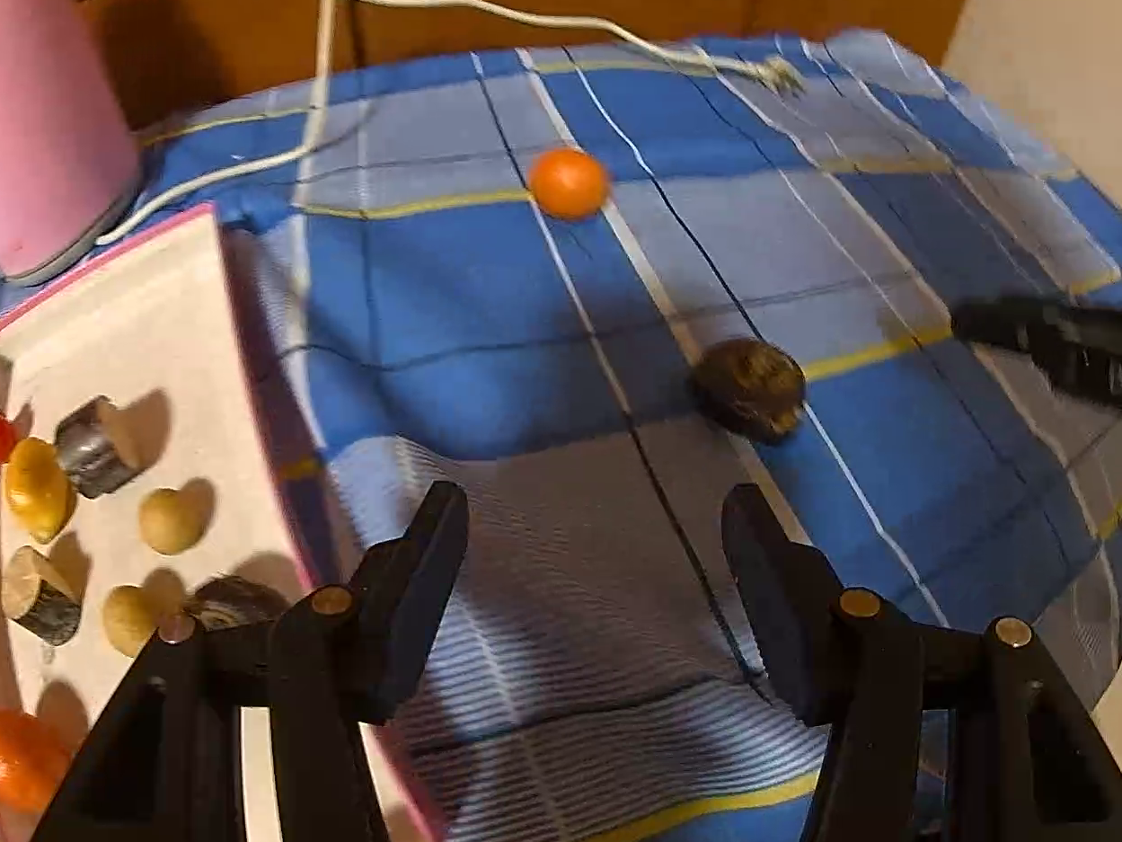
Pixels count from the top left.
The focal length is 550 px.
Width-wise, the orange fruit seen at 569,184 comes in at 4.1 centimeters.
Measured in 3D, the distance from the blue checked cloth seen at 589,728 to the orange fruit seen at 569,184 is 23.8 centimeters.
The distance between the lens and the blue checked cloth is 13.8 centimeters.
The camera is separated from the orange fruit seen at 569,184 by 27.1 centimeters.
